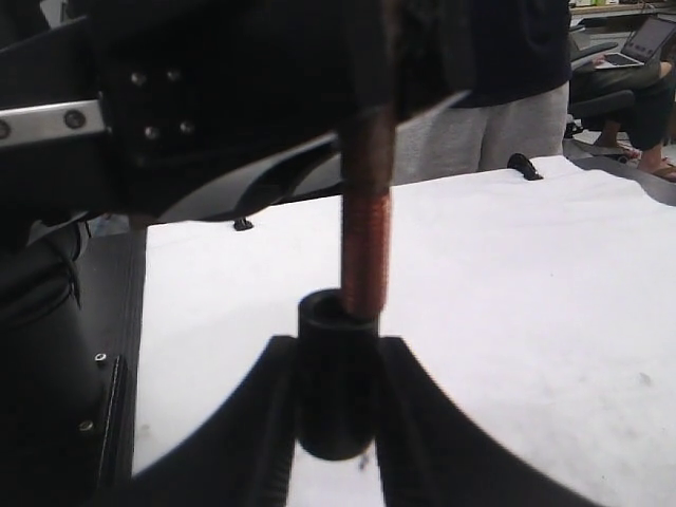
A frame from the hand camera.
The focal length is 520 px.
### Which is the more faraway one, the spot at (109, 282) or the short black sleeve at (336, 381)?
spot at (109, 282)

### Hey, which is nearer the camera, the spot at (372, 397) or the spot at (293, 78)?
spot at (293, 78)

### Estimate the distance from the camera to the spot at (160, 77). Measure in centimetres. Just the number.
11.2

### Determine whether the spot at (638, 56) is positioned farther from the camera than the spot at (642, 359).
Yes

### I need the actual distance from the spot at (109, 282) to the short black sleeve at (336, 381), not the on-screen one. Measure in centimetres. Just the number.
49.8

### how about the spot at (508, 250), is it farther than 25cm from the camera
Yes

